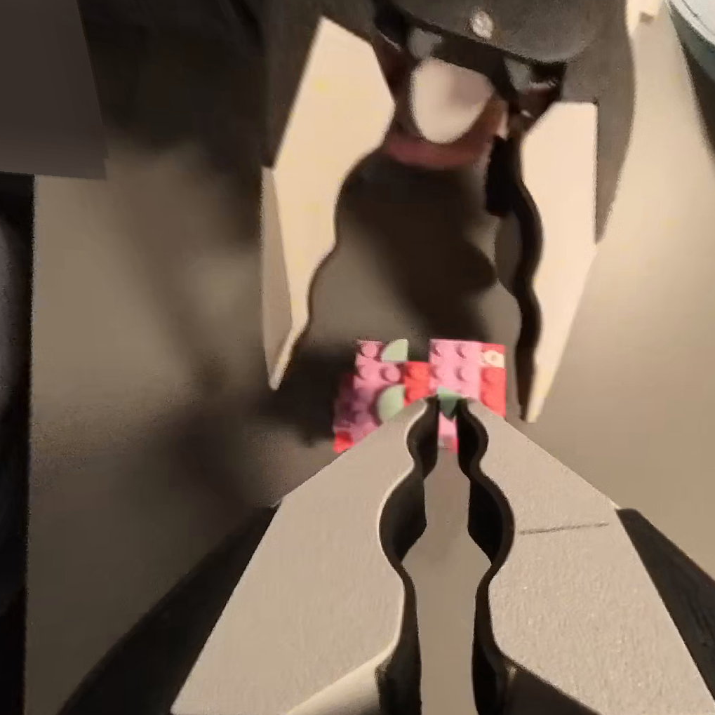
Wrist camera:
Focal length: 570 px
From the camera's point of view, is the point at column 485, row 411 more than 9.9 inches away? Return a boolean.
False

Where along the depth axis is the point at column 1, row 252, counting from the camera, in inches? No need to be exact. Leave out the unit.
11

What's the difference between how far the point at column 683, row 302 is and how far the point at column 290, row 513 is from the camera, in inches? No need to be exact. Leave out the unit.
5

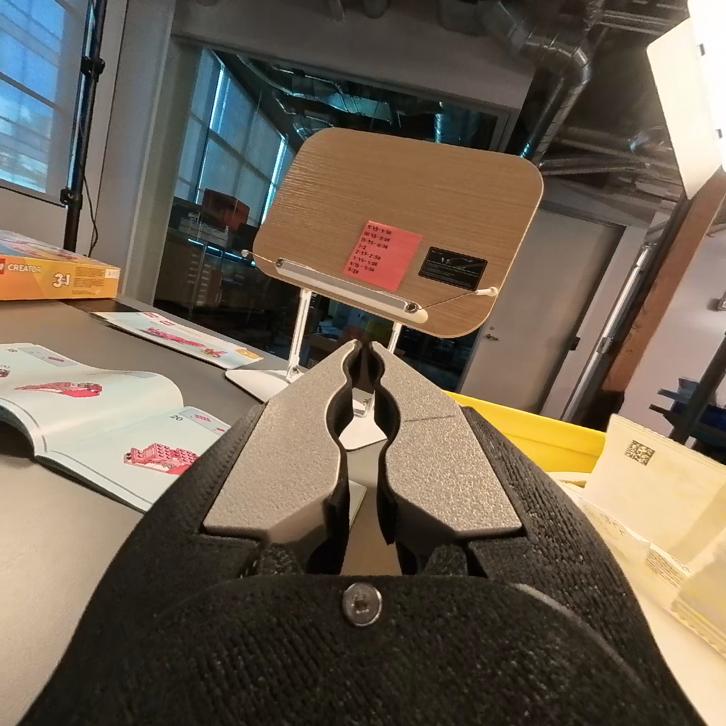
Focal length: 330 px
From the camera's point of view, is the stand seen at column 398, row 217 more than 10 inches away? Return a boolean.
True

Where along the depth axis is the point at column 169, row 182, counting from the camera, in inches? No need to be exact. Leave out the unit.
130

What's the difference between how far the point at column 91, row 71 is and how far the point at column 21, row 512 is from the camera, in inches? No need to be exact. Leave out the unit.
25

